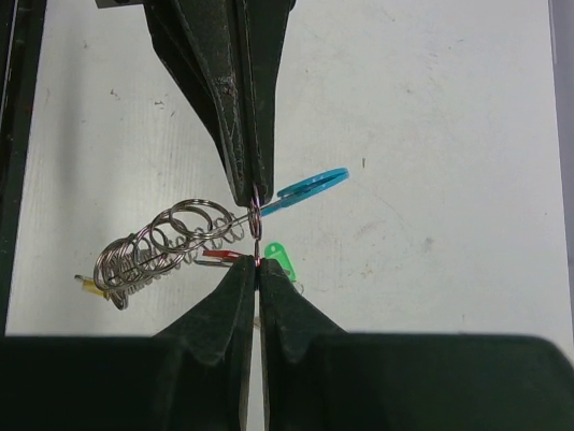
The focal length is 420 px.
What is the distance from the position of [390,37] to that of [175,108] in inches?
11.89

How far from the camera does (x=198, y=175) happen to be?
0.415 metres

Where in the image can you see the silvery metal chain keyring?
[156, 246]

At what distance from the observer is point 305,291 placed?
448mm

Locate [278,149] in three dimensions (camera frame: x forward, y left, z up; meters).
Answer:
(0.457, 0.009, 0.071)

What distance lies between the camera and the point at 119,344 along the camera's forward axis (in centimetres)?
3.2

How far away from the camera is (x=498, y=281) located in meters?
0.567

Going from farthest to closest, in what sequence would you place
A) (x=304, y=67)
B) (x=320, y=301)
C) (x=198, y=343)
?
1. (x=304, y=67)
2. (x=320, y=301)
3. (x=198, y=343)

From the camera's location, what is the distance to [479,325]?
54.4 centimetres

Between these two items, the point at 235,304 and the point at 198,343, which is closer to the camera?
the point at 198,343

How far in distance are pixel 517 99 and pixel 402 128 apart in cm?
22.7

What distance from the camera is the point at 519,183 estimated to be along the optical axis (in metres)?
0.611

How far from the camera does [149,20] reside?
155 mm

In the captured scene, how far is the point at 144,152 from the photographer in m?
0.396

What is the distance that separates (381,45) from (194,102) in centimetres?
44.1

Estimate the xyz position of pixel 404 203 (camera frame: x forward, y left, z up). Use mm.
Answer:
(519, -142, 14)

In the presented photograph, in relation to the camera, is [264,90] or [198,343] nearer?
[198,343]

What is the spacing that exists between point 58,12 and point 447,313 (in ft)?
1.744
